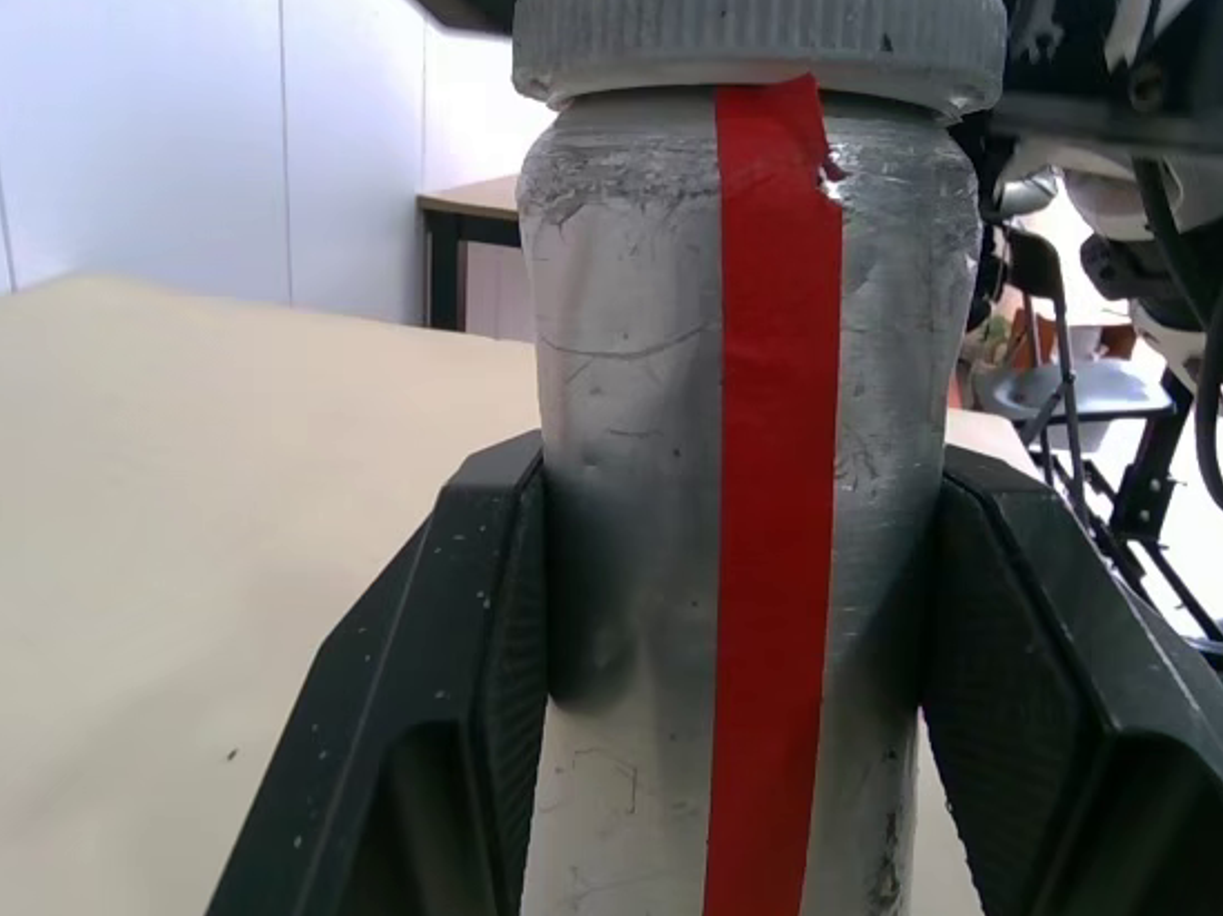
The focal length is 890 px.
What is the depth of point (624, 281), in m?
0.072
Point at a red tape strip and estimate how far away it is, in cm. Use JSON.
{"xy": [780, 223], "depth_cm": 6.8}
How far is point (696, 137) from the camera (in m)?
0.070
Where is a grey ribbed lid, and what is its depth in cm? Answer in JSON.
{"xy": [898, 30], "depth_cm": 6.8}
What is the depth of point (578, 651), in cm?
8.4
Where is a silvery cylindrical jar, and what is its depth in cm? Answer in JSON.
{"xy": [631, 41], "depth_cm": 6.9}
